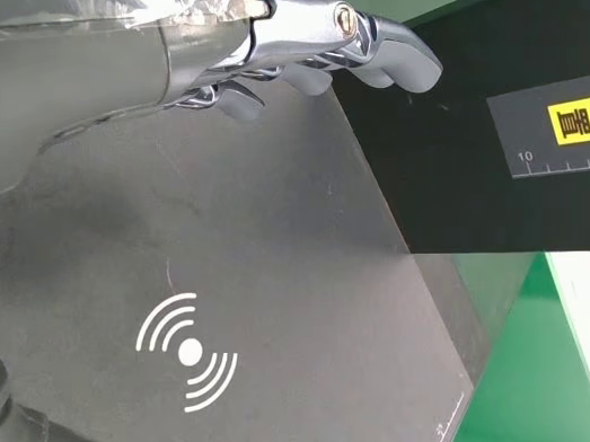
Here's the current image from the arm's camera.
**If I drew a straight line from the spot at pixel <229, 274> to the spot at pixel <262, 205>, how long would it be in mm?**
42mm

**Depth to the spot at pixel <275, 102>, please. Report lengths in mm.**
272mm

**Depth-wise, how much farther is the spot at pixel <262, 205> than the spot at pixel <141, 191> in mm?**
47mm

**What is the Euclidean distance between the spot at pixel <461, 18> and the spot at pixel <170, 239> in mm?**
174mm

**Camera distance of the spot at pixel <461, 18> in mm?**
230mm

